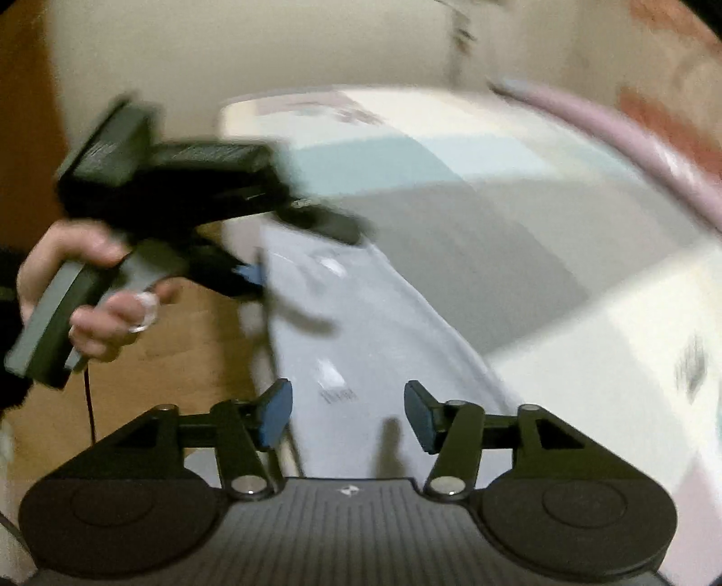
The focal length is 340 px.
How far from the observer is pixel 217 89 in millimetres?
1087

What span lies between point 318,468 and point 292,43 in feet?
4.967

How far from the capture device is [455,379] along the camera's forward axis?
217mm

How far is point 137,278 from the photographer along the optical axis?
0.170 meters

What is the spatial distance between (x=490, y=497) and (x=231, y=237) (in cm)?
31.4

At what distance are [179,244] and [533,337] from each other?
0.890ft

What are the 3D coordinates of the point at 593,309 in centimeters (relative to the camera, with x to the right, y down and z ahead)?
(23.6, -0.1, 26.8)

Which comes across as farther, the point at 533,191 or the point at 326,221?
the point at 533,191

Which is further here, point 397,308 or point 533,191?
point 533,191

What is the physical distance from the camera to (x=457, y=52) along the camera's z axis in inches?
50.47

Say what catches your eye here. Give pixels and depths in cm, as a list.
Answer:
- pale grey garment (361, 342): 23.6 cm

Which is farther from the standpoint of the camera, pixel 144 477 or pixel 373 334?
pixel 373 334

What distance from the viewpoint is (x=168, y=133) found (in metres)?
1.128

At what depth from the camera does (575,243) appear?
1.120 feet

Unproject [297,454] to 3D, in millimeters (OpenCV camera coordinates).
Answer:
(-33, 85, 182)

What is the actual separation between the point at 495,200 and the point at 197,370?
723mm

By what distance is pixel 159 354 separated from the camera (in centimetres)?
76.0

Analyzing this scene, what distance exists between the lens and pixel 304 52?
3.619 ft
